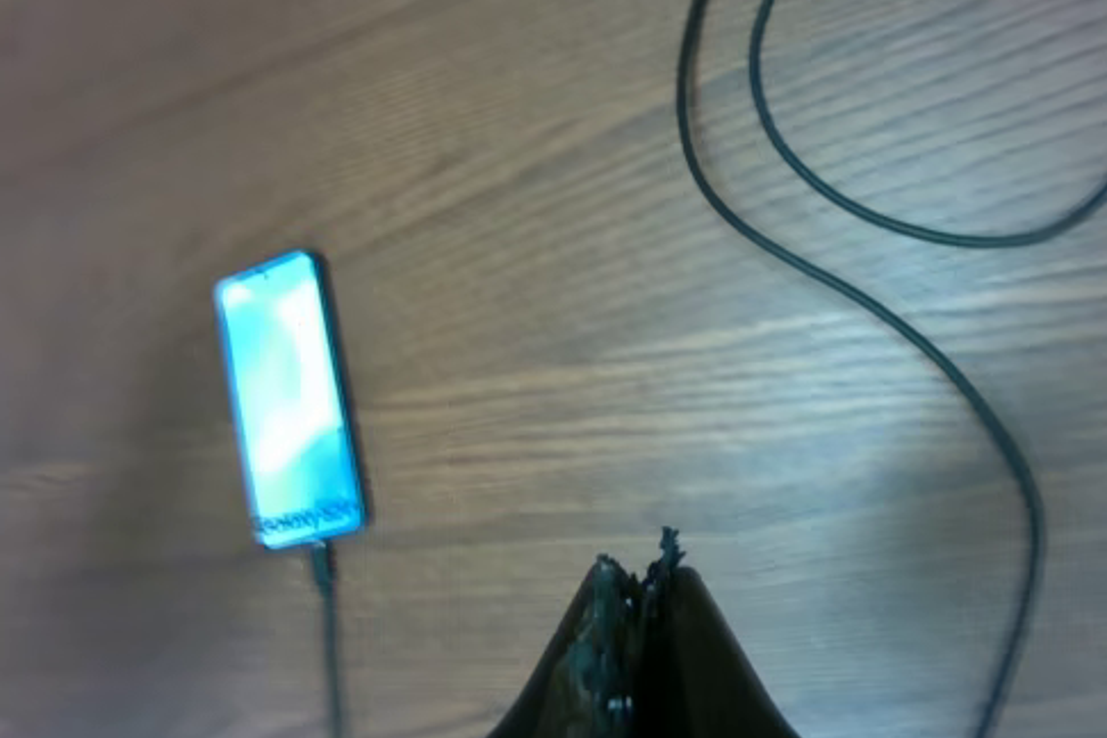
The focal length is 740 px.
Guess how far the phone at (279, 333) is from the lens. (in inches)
Close to 16.3 in.
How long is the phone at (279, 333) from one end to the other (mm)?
Somewhere around 159 mm.
